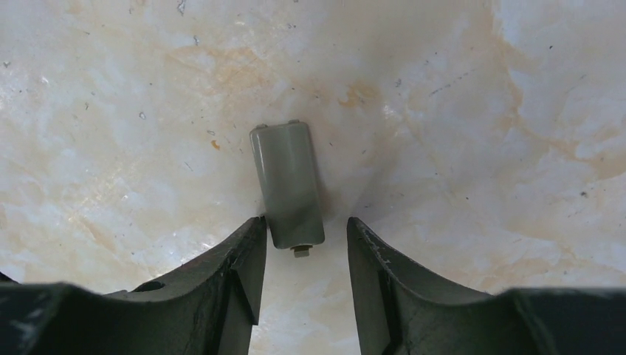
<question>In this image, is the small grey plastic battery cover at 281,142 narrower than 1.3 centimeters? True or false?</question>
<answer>False.</answer>
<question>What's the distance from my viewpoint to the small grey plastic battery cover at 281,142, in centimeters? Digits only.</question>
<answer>12.9</answer>
